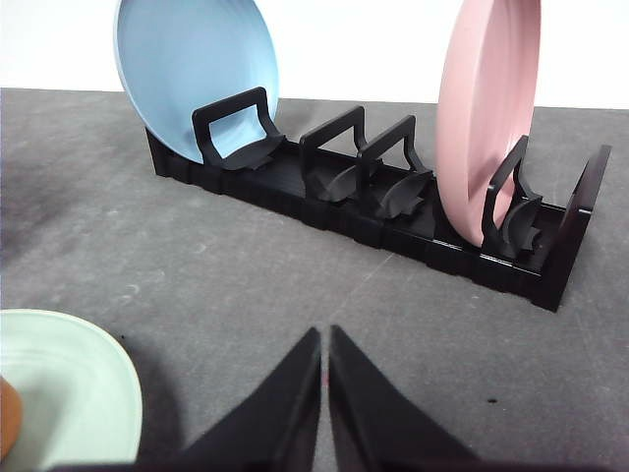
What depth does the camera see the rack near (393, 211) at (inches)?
14.9 in.

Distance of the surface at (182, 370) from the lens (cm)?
26.3 cm.

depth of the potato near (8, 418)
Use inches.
8.2 in.

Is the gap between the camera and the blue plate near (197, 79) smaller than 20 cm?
Nope.

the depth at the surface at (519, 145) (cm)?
35.2 cm.

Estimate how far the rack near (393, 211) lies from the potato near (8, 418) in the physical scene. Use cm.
28.9 cm.

